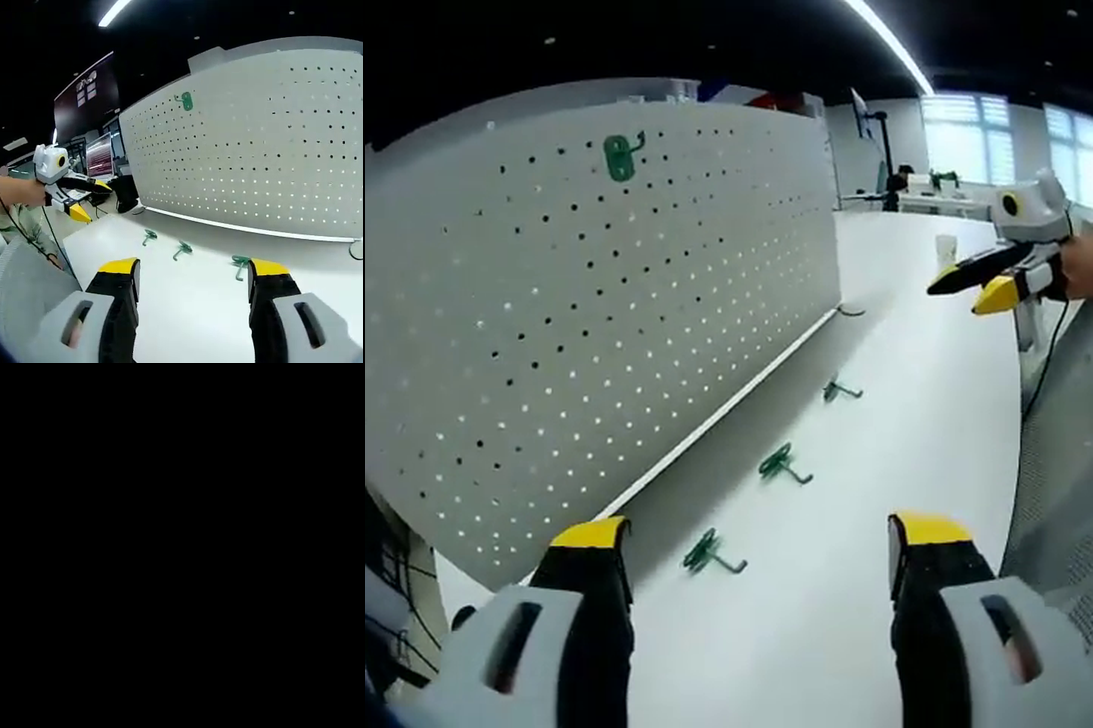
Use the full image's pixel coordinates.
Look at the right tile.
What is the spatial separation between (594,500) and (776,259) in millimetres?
372

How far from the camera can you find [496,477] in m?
0.206

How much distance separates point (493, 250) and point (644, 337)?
0.539 feet

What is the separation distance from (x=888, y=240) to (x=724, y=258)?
95.8 centimetres

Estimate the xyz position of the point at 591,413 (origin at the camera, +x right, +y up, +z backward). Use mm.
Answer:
(-126, -44, -272)

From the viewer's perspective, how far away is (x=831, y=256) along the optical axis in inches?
21.29

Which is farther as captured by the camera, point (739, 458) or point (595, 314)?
point (739, 458)

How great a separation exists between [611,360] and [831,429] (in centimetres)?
24.2

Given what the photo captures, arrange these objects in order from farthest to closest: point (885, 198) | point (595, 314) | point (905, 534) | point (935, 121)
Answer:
point (935, 121), point (885, 198), point (595, 314), point (905, 534)

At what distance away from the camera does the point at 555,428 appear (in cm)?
24.6

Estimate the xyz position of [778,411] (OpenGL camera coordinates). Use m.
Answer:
(0.060, -0.059, -0.389)

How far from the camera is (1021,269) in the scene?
184 millimetres

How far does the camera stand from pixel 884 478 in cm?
26.6

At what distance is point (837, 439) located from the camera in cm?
32.6

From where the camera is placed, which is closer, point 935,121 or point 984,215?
point 984,215

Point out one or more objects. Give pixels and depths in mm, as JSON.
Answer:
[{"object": "perforated mounting plate", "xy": [573, 304], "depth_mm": 240}, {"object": "white table", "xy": [903, 379], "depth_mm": 378}]

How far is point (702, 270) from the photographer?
0.332 m

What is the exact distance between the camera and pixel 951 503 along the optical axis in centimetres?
21.8
